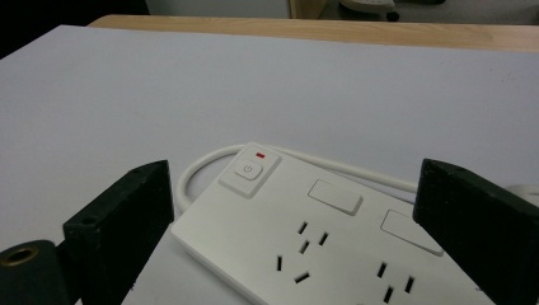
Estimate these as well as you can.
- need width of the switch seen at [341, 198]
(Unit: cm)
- 1.2cm.
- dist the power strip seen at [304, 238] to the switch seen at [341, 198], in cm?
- 3.1cm.
